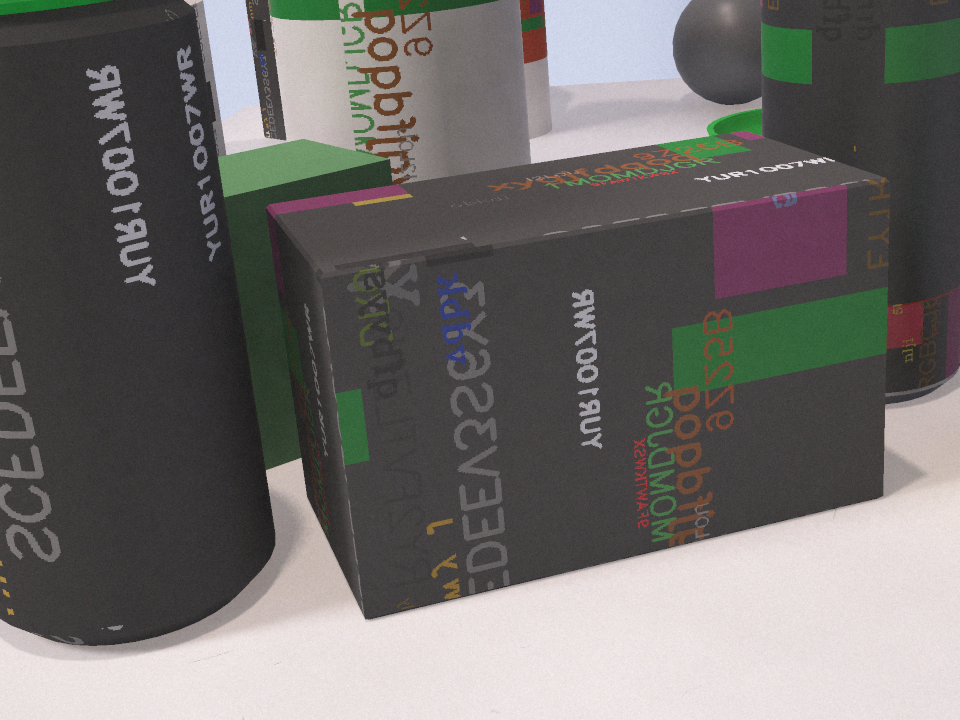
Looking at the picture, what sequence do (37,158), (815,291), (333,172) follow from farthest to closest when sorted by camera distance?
(333,172)
(815,291)
(37,158)

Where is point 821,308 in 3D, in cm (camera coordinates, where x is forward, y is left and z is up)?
(29.6, -7.4, 1.1)

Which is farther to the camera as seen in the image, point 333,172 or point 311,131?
point 311,131

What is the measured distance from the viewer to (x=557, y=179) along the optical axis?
0.315 meters

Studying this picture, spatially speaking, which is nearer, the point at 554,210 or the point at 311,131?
the point at 554,210

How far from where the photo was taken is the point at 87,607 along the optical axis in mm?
276

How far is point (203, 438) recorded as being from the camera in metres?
0.277

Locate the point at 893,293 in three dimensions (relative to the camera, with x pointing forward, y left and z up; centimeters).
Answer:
(35.3, -10.6, 1.7)

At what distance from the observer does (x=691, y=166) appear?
31.6cm

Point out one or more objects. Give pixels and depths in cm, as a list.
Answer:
- box (582,359): 28.3 cm

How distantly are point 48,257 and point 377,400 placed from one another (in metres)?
0.068

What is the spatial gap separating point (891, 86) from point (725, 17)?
41.7cm

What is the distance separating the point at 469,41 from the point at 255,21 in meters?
0.409

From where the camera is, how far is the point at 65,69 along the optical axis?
24.2cm

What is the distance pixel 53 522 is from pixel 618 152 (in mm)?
159

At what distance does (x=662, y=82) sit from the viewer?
0.861m

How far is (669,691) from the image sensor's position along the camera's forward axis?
0.835 feet

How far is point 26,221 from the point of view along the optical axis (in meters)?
0.248
